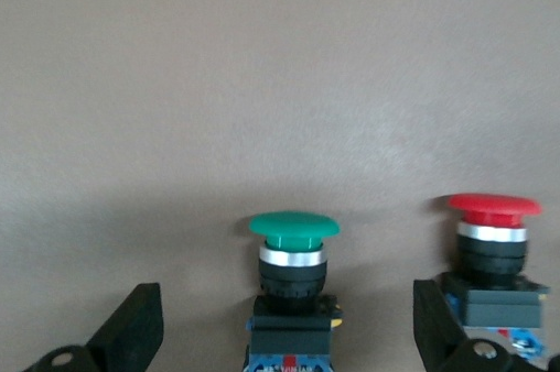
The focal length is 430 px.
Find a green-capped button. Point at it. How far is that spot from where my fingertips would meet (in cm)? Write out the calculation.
Where the fingertips would meet: at (287, 289), depth ≈ 16.4 cm
Green-capped button: at (293, 227), depth ≈ 17.1 cm
Ahead = object depth - fingertip depth = 17.1 - 16.4 = 0.7 cm
Right of the fingertips ≈ 0.2 cm
Down from the fingertips ≈ -2.2 cm
Total distance = sqrt(ahead^2 + right^2 + down^2) = sqrt(0.7^2 + 0.2^2 + (-2.2)^2) = 2.3 cm
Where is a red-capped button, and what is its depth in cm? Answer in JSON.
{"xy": [492, 248], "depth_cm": 17.8}
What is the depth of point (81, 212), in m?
0.195
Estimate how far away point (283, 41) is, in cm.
20.9
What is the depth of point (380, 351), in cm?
19.6
